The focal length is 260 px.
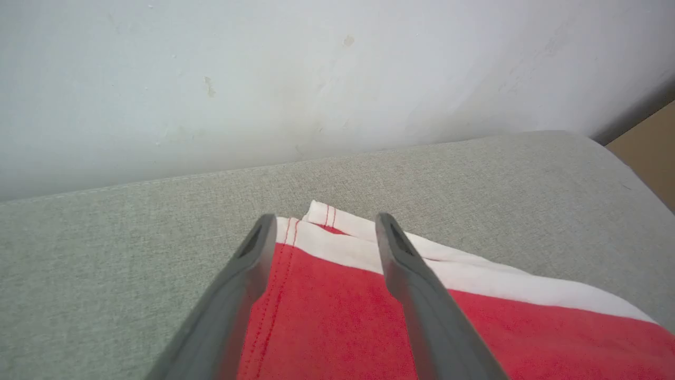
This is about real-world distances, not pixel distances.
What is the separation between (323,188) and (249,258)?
0.384 ft

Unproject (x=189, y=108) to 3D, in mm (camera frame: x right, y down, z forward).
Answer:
(-141, -90, 242)

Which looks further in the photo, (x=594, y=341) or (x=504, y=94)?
(x=504, y=94)

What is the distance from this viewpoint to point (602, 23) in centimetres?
29.7

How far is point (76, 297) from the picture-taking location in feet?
0.361

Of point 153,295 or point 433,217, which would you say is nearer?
point 153,295

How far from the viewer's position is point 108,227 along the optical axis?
13.4cm

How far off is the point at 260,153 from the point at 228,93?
0.091 metres

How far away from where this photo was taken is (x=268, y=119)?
28.2 centimetres

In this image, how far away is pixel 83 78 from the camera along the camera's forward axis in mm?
191

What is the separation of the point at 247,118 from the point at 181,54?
0.084 metres

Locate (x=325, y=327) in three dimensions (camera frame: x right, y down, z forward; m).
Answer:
(-0.006, 0.059, 0.122)

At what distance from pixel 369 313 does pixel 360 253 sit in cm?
3.7

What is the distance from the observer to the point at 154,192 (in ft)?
0.509

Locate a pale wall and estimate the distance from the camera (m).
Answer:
[316,78], 0.256 m

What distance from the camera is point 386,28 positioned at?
9.13 inches

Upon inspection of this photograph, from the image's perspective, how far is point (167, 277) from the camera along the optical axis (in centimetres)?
12.6

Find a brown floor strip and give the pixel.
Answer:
[653,148]

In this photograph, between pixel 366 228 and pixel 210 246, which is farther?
pixel 366 228
